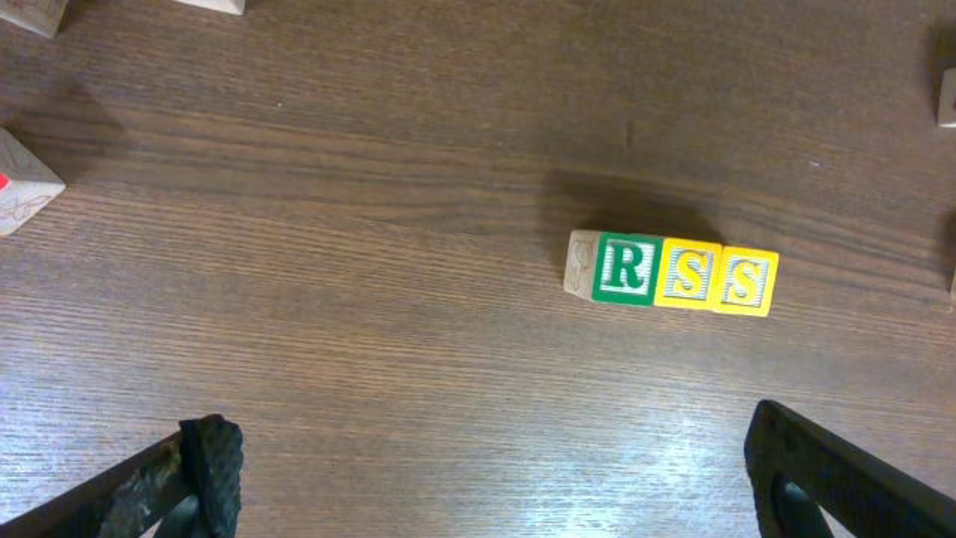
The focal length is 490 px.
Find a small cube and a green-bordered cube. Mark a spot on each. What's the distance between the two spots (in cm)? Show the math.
Small cube: pixel (749, 266), depth ≈ 22.0 cm
Green-bordered cube: pixel (613, 266), depth ≈ 20.5 cm
Gap across the image ≈ 6.6 cm
Depth gap = 22.0 − 20.5 = 1.5 cm
Total distance = √(gap across the image² + depth gap²) = √(6.6² + 1.5²) = 6.8 cm
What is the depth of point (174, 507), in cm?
7.1
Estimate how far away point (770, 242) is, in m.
0.257
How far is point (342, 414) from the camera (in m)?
0.220
